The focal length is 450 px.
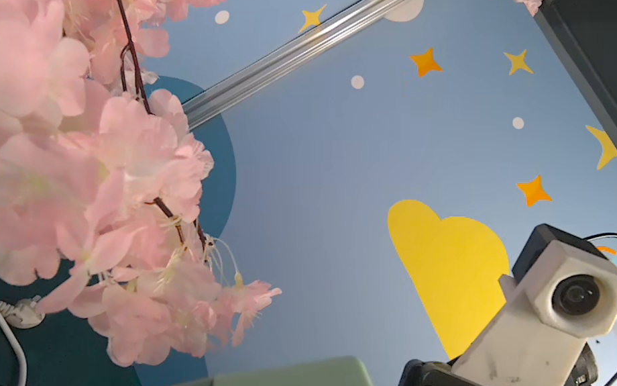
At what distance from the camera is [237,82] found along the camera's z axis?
87.5 cm

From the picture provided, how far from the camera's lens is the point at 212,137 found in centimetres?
86.8

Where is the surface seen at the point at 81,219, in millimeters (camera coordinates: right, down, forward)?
(-60, 7, 120)

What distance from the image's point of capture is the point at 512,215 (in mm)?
792

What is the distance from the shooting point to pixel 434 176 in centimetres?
82.0

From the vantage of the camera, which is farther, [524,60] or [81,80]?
[524,60]

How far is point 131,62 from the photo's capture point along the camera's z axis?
316 millimetres

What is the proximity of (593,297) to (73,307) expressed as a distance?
0.722 feet

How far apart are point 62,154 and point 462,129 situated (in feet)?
2.650

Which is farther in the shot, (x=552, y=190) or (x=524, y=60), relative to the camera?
(x=524, y=60)

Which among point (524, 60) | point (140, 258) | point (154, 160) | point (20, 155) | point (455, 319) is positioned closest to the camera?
point (20, 155)

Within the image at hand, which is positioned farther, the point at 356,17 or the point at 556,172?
the point at 356,17

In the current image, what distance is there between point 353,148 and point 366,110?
0.073 meters

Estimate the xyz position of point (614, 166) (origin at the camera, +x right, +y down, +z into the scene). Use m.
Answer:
(0.545, -0.040, 0.797)

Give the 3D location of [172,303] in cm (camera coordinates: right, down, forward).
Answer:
(-6.1, 4.7, 20.0)

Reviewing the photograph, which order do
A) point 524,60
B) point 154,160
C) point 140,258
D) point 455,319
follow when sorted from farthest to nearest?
point 524,60 → point 455,319 → point 154,160 → point 140,258

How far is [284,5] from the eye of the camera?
81.6cm

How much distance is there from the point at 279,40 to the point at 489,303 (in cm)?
59.1

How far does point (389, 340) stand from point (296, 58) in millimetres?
516

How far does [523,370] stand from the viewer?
0.207 metres

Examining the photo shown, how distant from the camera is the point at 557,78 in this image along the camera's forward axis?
0.843 metres

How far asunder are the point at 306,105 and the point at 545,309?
0.711 meters

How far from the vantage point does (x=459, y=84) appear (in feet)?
2.801
